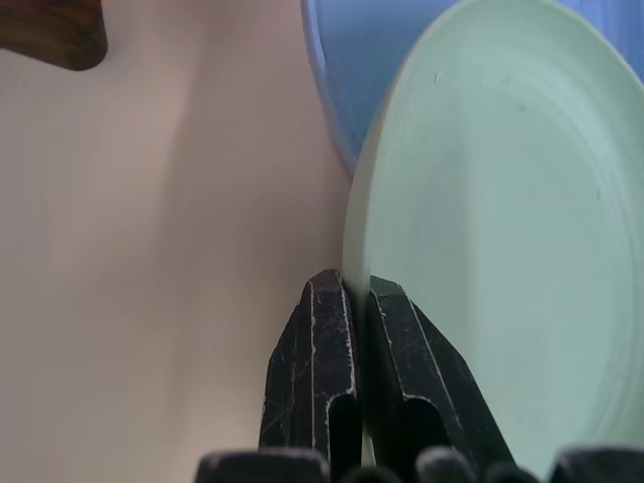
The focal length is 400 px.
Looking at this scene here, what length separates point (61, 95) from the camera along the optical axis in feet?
0.45

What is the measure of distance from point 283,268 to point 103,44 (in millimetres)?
104

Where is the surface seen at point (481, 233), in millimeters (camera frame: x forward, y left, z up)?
(133, -54, 3)

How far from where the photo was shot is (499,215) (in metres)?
0.14

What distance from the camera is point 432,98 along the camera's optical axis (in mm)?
124

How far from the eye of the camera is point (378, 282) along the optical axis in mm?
84

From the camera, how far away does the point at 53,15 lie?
129 mm

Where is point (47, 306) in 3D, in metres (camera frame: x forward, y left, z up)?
(0.118, 0.082, -0.019)

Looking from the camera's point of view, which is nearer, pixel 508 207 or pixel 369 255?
pixel 369 255

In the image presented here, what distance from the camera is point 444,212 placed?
126mm

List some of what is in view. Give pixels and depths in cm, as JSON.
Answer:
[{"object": "pale mint green plate", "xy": [513, 221], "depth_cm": 14.3}]

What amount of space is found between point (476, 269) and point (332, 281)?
0.07 m

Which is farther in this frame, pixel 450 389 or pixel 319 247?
pixel 319 247

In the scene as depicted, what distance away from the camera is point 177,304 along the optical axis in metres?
0.13

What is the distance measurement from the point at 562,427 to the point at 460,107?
0.397 ft

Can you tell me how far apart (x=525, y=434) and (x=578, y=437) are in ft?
0.10

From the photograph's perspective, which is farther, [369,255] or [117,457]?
[117,457]

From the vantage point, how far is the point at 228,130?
15.5cm
